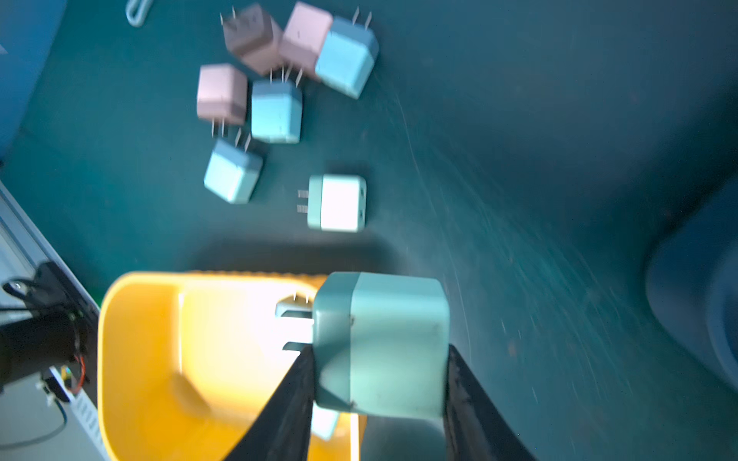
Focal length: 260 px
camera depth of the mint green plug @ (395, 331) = 0.08 meters.
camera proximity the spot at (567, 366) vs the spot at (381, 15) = The spot at (567, 366).
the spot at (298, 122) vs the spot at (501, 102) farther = The spot at (298, 122).
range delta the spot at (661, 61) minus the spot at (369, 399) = 0.10 meters.
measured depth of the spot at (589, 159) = 0.19 meters.
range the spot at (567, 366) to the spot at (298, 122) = 0.29 meters.
